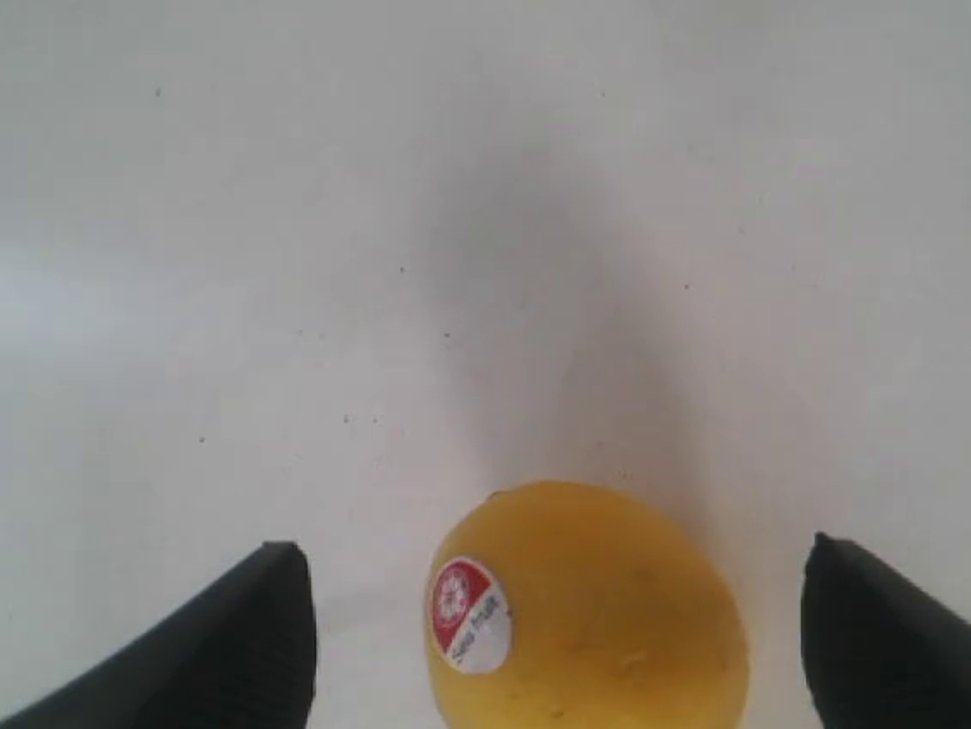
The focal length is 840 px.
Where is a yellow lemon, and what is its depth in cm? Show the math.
Pixel: (593, 645)
Opposite edges: (428, 653), (748, 653)
Size in the image = 748 - 428 = 320 px
Physical size ~ 5.5 cm
Depth = focal length * physical size / size in the image = 840 * 5.5 / 320 = 14.4 cm
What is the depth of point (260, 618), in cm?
9.8
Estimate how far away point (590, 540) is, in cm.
14.2
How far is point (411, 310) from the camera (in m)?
0.22
